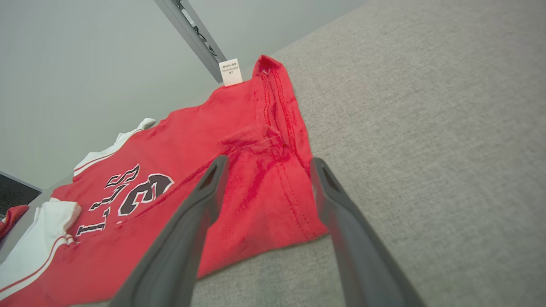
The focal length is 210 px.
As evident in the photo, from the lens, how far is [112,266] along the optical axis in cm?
17.6

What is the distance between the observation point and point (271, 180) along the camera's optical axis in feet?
0.51

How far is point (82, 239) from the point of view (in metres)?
0.22

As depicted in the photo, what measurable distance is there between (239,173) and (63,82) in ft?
2.42

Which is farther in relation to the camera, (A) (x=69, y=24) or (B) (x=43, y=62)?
(B) (x=43, y=62)

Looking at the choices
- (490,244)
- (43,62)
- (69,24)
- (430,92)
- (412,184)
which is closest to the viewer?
(490,244)

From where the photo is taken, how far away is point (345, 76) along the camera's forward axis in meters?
0.20

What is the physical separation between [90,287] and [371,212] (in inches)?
9.37

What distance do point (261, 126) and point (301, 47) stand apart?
180mm

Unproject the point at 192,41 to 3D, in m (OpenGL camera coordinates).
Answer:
(-0.213, 0.295, -0.551)

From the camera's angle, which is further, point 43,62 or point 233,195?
point 43,62

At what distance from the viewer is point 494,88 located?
0.13 m

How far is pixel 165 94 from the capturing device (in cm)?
64.0

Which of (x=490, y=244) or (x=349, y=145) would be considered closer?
(x=490, y=244)

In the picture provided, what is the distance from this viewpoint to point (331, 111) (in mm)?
180

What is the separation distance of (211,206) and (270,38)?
1.932 feet

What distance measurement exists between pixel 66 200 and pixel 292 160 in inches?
13.86

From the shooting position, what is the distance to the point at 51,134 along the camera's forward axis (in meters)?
0.69

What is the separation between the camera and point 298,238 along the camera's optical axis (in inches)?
4.97

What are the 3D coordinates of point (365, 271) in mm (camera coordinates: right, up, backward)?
(27, -34, -58)

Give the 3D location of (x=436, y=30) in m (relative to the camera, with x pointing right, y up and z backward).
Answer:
(0.154, 0.113, -0.188)

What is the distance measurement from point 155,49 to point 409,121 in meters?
0.63

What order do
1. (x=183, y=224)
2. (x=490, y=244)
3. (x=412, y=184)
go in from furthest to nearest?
(x=412, y=184), (x=490, y=244), (x=183, y=224)
